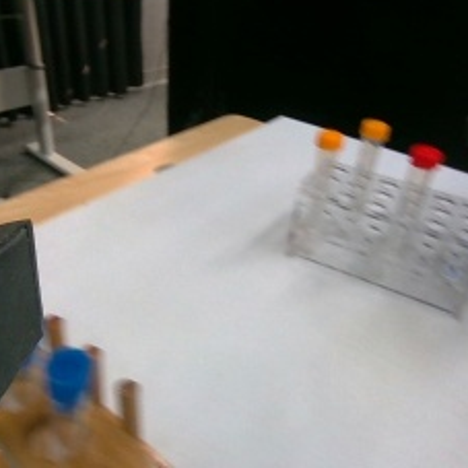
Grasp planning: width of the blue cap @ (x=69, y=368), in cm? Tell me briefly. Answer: Measured across, the blue cap @ (x=69, y=368) comes to 1.3 centimetres.
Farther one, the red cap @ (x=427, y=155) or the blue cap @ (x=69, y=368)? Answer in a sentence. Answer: Seen from the camera, of the red cap @ (x=427, y=155) and the blue cap @ (x=69, y=368) the further one is the red cap.
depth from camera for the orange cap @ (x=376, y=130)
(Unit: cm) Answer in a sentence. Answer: The distance from the camera to the orange cap @ (x=376, y=130) is 38.8 centimetres.
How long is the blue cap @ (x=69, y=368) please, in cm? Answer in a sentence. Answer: The actual length of the blue cap @ (x=69, y=368) is close to 2.1 centimetres.
